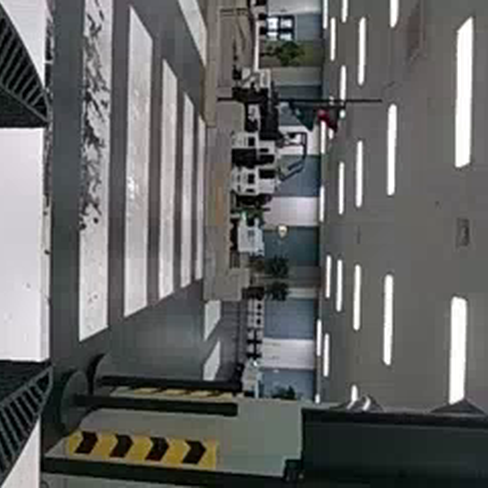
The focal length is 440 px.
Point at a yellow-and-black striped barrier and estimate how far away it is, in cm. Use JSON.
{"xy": [94, 446], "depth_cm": 225.0}
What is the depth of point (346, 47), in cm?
966.2
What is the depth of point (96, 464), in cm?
146.3
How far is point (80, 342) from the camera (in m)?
2.439
